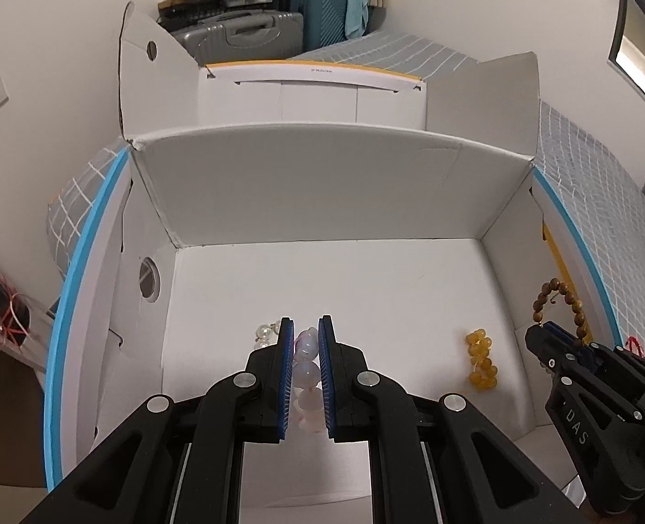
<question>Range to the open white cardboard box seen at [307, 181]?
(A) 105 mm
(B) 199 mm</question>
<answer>B</answer>
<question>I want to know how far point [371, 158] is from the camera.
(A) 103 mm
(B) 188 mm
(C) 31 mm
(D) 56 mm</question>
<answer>B</answer>
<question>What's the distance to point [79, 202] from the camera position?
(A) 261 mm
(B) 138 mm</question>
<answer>A</answer>
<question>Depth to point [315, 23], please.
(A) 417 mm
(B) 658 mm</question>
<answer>B</answer>
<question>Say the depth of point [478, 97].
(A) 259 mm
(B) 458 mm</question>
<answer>A</answer>
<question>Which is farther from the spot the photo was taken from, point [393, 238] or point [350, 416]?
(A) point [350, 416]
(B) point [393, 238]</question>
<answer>B</answer>
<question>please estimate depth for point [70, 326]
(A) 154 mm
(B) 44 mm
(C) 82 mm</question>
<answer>C</answer>
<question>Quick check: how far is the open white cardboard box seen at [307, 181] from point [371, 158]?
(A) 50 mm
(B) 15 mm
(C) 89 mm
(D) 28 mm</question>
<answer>A</answer>
